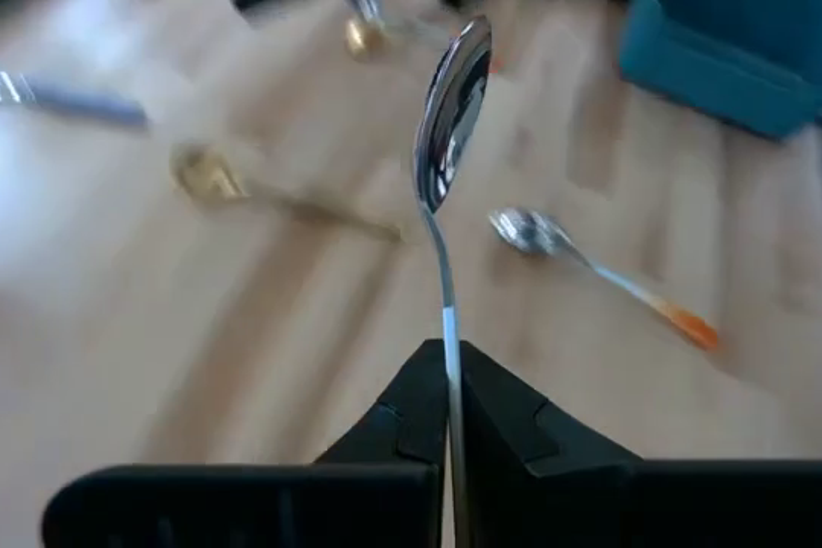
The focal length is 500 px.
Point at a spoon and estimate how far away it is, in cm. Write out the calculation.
Position in the image: (527, 229)
Edge pixels: (493, 211), (715, 330)
Size in the image = √((715 - 493)² + (330 - 211)²) = 252 px
Physical size ≈ 17.7 cm
Distance from the camera = focal length · physical size / size in the image = 500 · 17.7 / 252 = 35.1 cm
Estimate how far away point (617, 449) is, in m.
0.06
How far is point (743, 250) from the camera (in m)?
0.39
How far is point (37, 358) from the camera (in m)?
0.27
